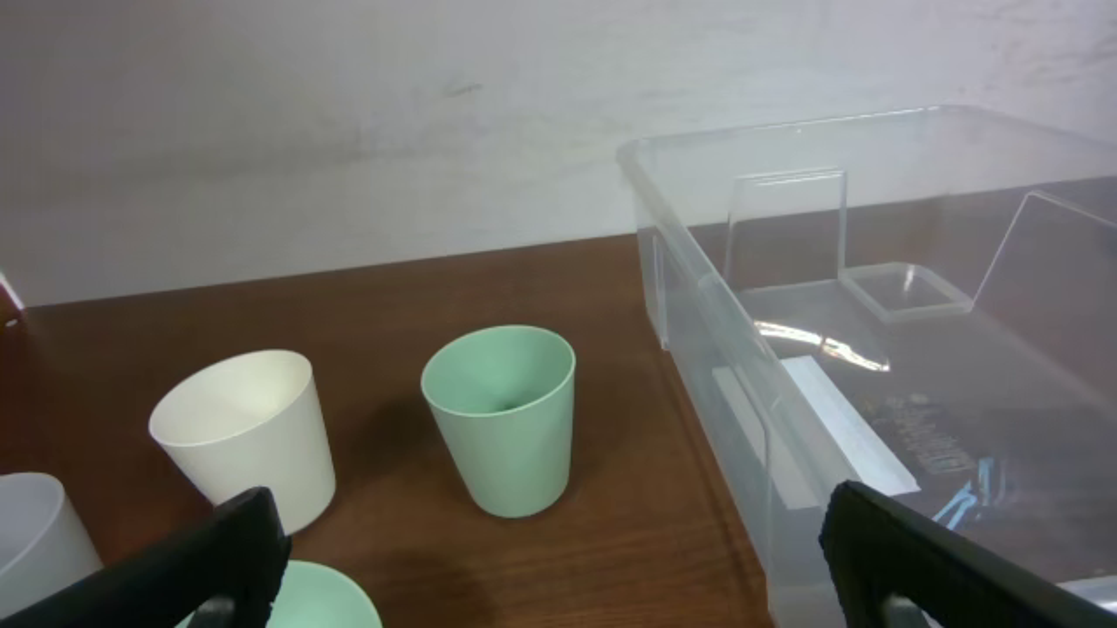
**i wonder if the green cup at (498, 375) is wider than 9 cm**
No.

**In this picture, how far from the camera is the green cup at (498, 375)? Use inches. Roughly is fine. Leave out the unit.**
13

